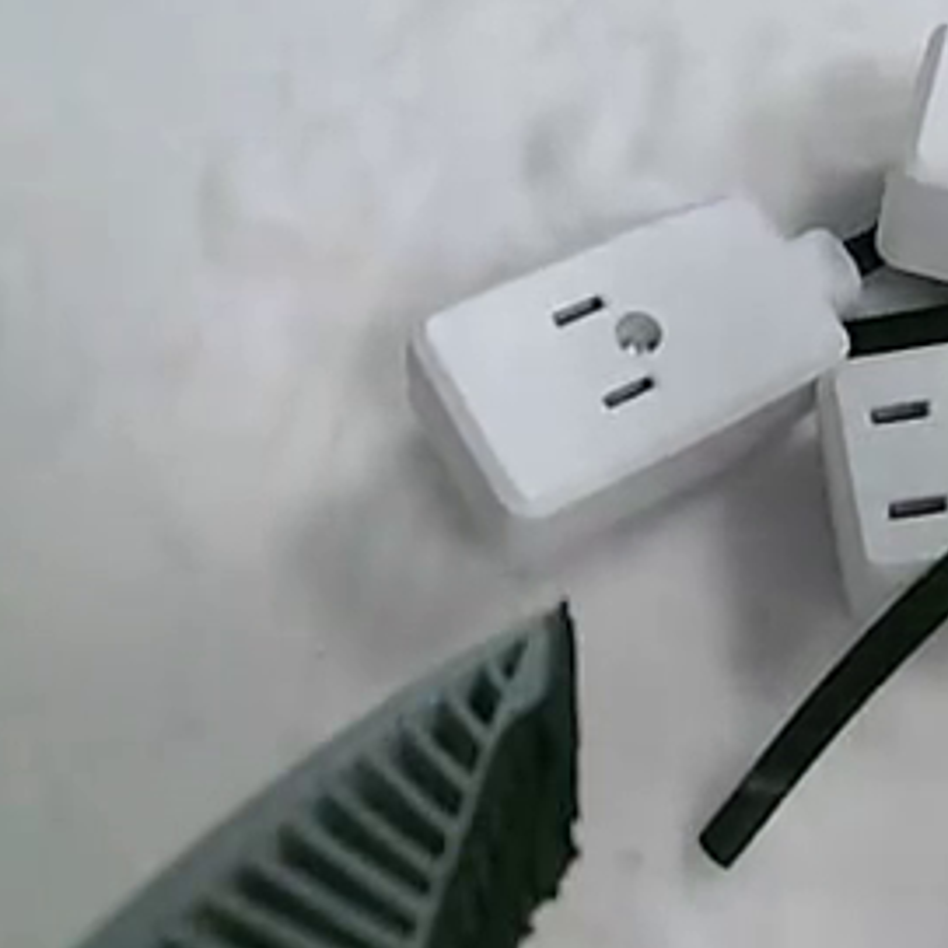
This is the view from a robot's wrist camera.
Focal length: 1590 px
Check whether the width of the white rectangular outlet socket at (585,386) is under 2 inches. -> yes
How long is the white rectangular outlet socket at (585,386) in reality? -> 1.8 inches
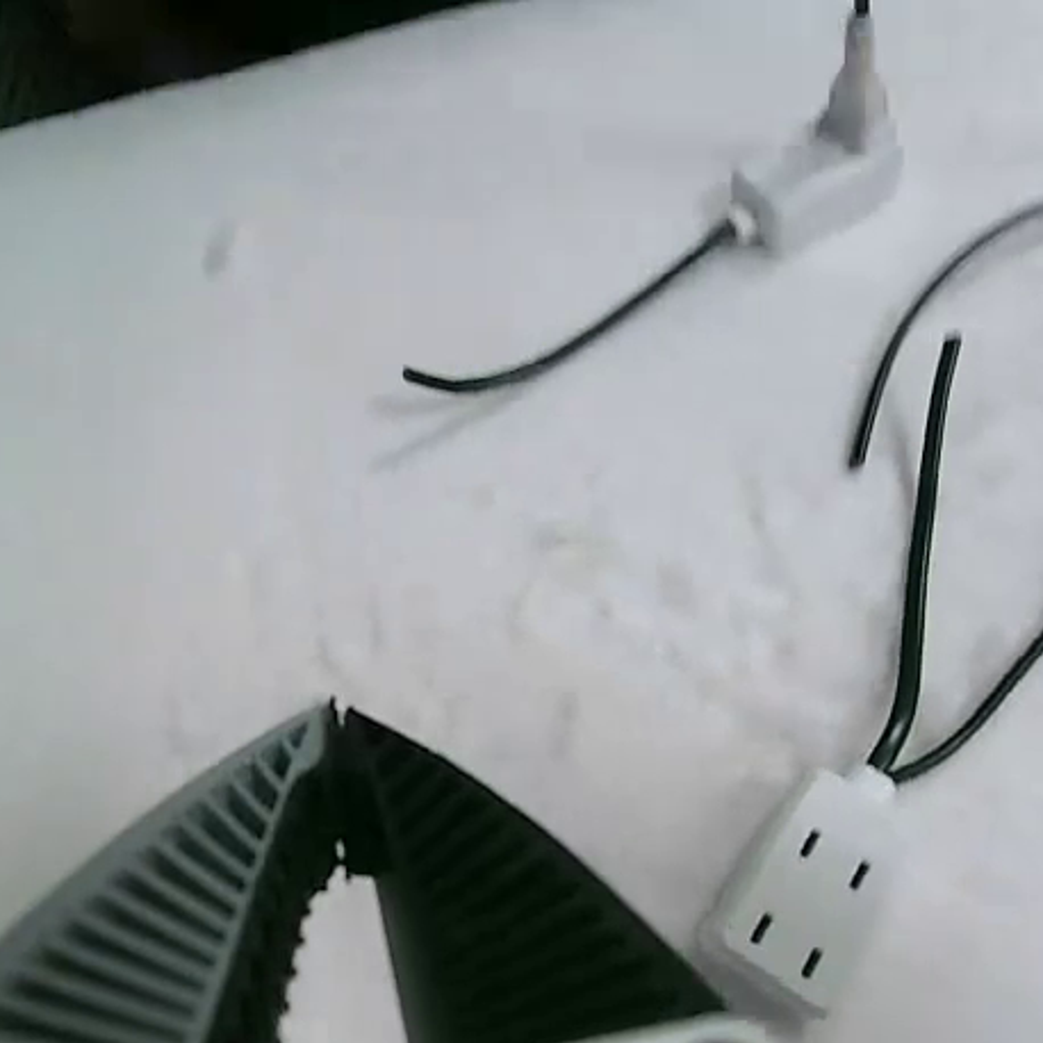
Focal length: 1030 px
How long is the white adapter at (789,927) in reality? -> 2.2 inches
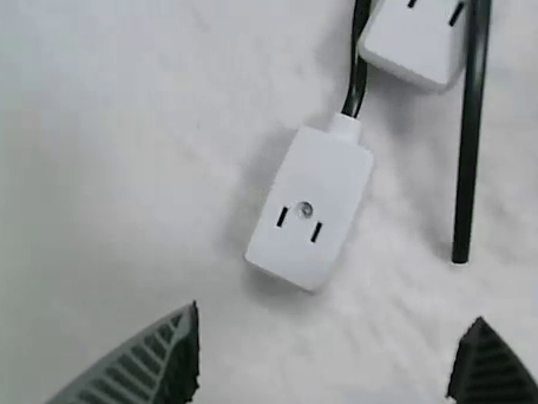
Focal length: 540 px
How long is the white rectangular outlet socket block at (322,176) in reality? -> 2.2 inches
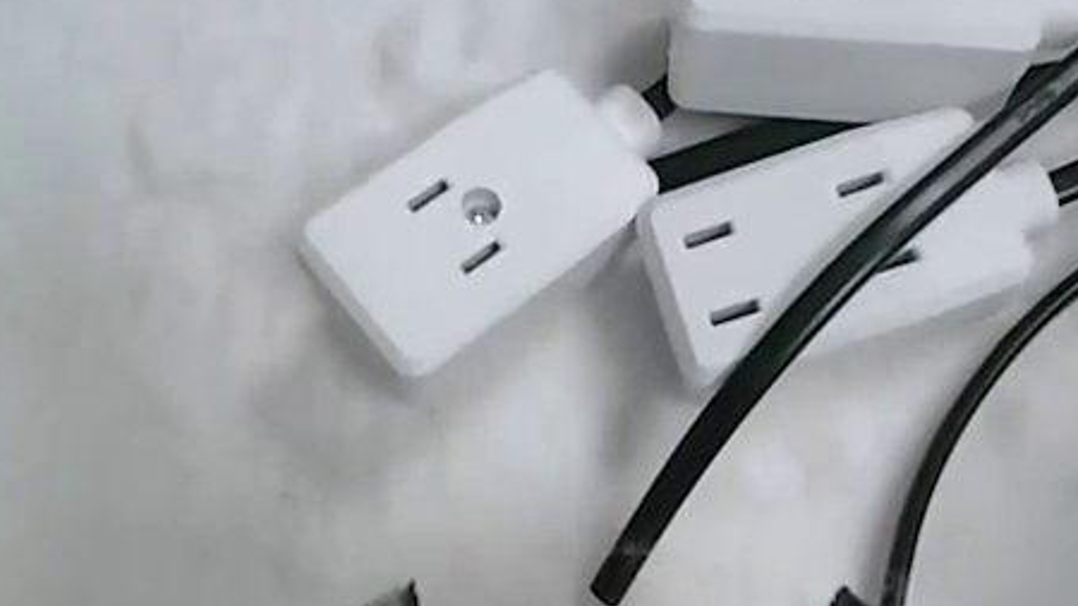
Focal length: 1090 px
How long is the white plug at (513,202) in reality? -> 1.9 inches
